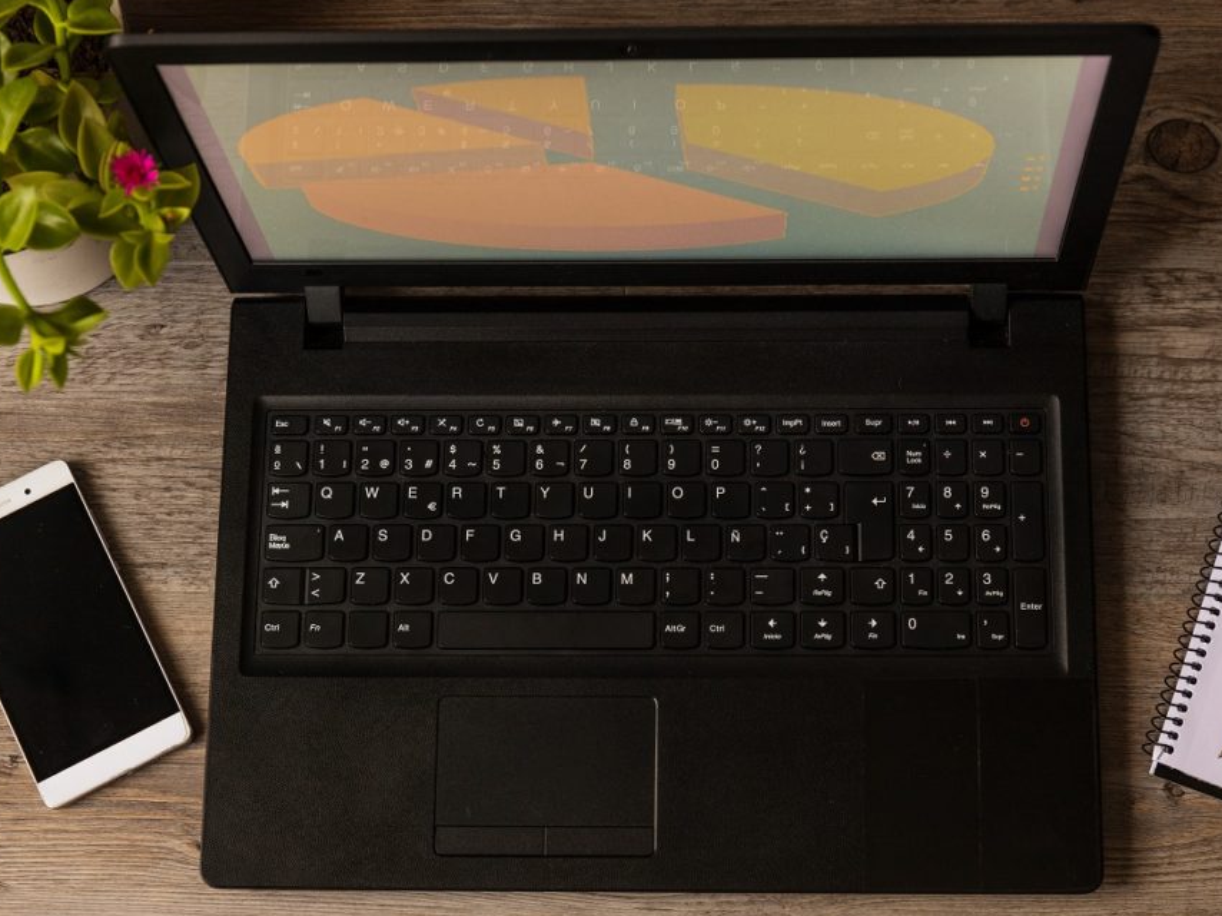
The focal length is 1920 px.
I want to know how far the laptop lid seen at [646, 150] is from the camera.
796 mm
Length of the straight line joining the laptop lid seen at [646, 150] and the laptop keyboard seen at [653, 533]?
166 mm
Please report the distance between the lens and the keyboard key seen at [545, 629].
837 mm
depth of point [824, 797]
823 mm
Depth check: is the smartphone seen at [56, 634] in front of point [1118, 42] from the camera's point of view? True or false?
false
